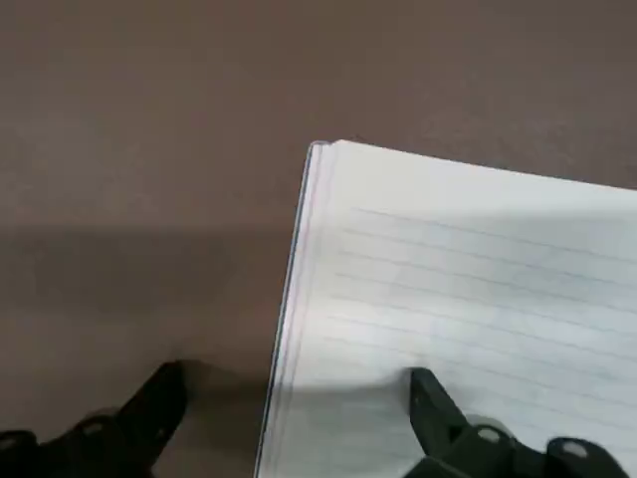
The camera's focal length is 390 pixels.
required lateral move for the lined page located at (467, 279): Right.
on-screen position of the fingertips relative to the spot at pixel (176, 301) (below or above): Below.
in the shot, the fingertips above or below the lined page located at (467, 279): Below.
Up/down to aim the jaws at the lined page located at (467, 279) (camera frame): Up.
